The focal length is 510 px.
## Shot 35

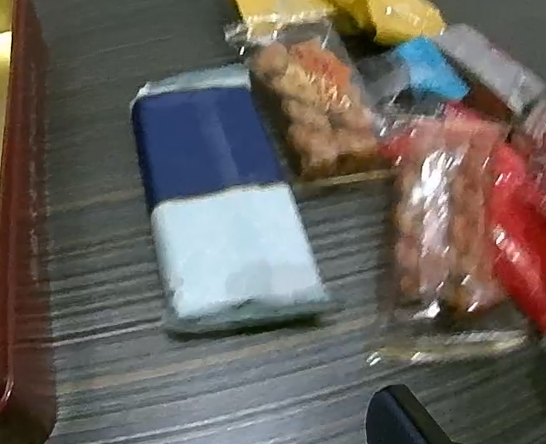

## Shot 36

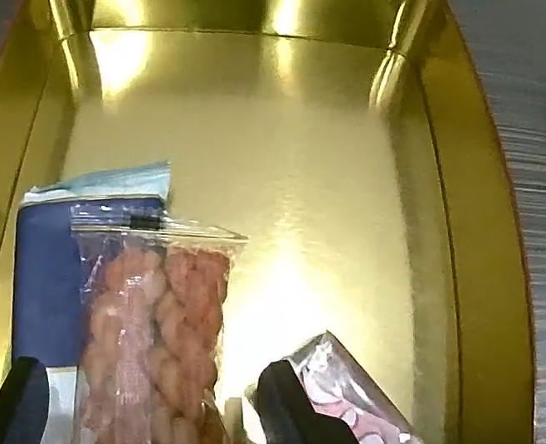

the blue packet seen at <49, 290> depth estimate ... 150 mm
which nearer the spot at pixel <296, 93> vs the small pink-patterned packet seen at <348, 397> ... the small pink-patterned packet seen at <348, 397>
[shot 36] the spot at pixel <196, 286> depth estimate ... 143 mm
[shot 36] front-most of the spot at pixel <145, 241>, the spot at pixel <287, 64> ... the spot at pixel <145, 241>
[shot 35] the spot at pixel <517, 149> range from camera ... 193 mm
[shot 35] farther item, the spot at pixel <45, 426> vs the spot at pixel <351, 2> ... the spot at pixel <351, 2>
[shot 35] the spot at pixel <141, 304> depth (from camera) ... 164 mm
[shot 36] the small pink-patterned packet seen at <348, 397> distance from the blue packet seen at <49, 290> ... 97 mm
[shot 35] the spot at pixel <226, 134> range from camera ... 189 mm
